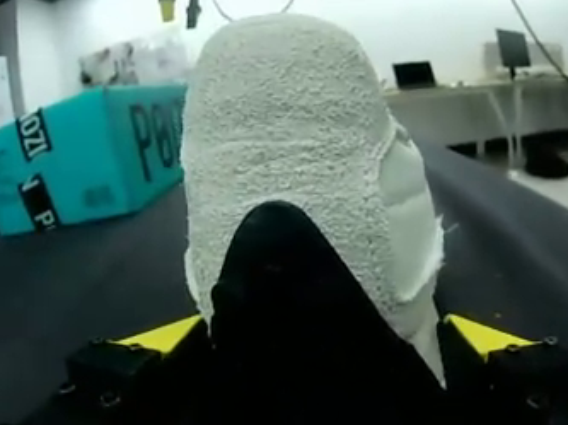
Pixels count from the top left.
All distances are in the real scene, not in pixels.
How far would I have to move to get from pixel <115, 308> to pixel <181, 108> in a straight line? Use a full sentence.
Measured in 3D, the distance from pixel <115, 308> to pixel <181, 108> is 0.461 meters.
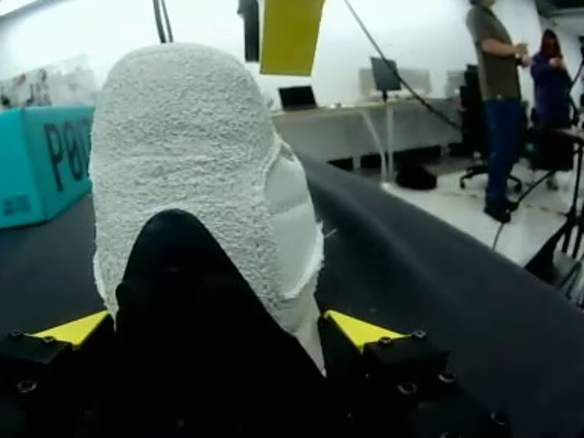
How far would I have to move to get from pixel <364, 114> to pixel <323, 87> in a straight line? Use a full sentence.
Measured in 3D, the distance from pixel <364, 114> to pixel <323, 87> is 0.522 meters.
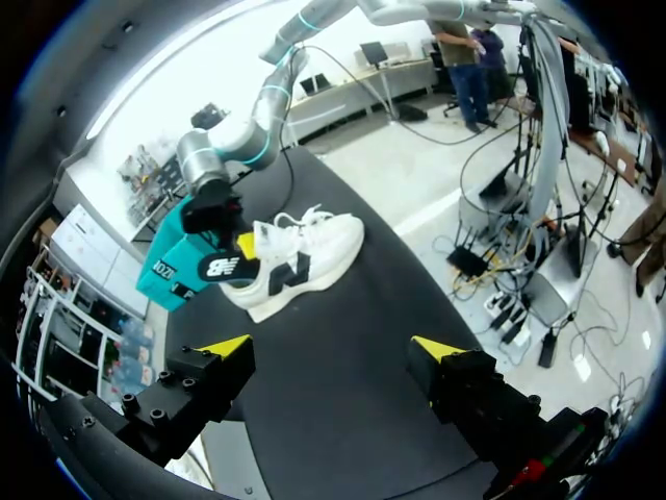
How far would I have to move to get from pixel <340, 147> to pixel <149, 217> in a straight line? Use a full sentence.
Measured in 3D, the distance from pixel <340, 147> to pixel <149, 217> is 3.004 meters.
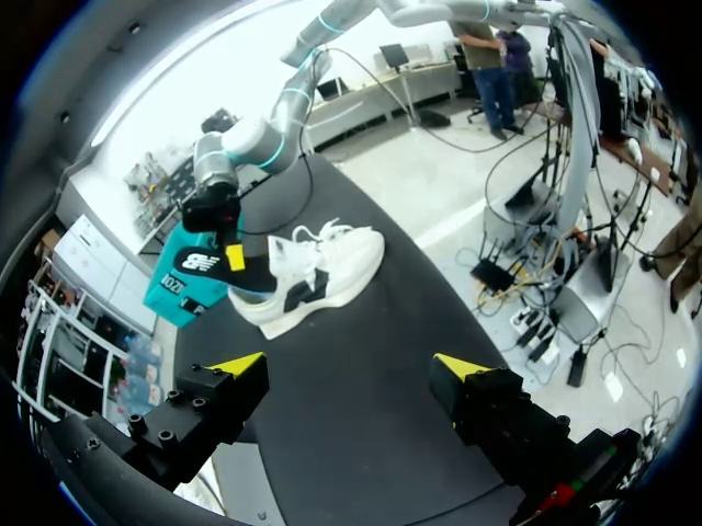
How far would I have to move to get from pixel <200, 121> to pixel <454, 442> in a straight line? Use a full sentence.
Measured in 3D, the distance from pixel <200, 121> to pixel <454, 442> is 3.427 meters.
